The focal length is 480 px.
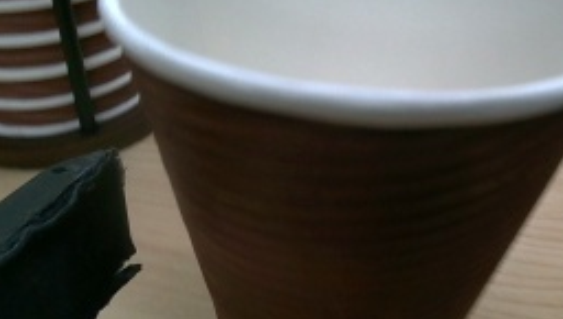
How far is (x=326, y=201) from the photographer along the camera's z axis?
0.203ft

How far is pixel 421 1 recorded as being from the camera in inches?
4.53

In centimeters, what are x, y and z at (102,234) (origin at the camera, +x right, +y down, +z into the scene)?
(-2.9, 1.2, 8.3)

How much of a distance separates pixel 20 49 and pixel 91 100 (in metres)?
0.032

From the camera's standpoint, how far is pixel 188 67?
0.056 m

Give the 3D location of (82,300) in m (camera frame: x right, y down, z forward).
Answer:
(-0.030, 0.022, 0.077)

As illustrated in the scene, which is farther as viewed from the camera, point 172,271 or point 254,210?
point 172,271

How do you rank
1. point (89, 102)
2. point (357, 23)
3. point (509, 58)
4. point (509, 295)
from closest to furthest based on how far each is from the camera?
point (509, 58) < point (357, 23) < point (509, 295) < point (89, 102)

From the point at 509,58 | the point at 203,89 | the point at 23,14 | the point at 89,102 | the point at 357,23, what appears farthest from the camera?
the point at 89,102

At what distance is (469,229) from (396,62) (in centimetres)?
6.4

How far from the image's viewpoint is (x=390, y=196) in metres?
0.060

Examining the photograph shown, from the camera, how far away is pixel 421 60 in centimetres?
11.8

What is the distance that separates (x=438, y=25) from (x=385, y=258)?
0.069 m

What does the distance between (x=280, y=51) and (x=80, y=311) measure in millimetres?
74

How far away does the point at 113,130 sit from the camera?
21.9 centimetres

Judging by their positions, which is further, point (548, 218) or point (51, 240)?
point (548, 218)

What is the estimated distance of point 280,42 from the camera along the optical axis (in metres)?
0.120

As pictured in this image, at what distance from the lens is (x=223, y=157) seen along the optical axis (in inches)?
2.51

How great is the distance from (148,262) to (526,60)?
5.41 inches

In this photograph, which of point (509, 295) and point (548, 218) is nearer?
point (509, 295)

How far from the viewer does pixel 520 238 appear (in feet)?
0.584

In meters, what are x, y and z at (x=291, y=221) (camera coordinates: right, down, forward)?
(0.002, 0.009, 0.067)
